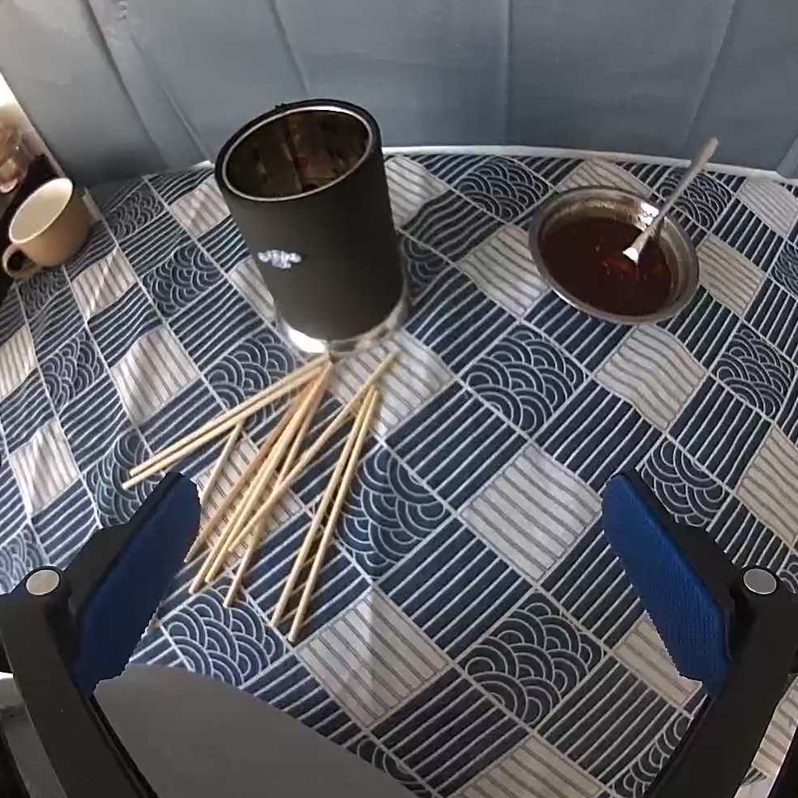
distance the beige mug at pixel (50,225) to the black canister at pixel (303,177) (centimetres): 32.1
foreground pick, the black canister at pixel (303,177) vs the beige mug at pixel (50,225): black canister
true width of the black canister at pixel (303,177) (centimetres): 9.5
